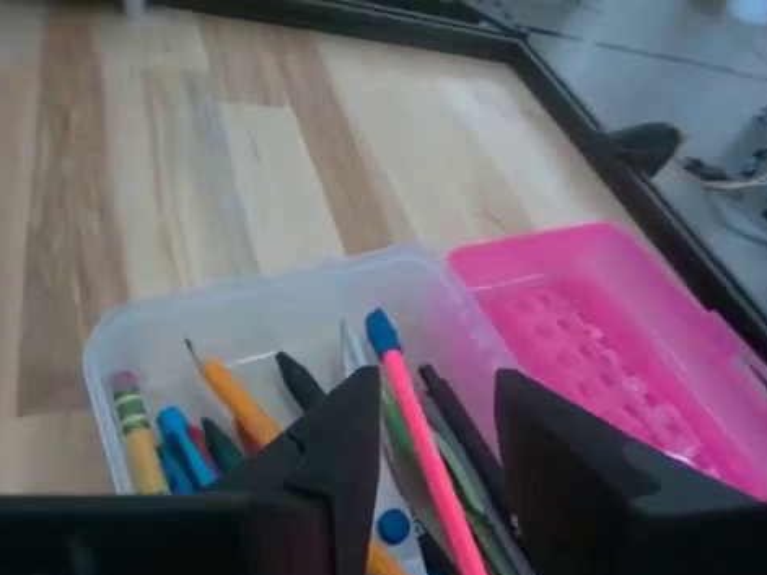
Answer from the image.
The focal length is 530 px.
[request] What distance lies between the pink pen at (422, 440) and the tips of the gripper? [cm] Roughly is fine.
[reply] 8
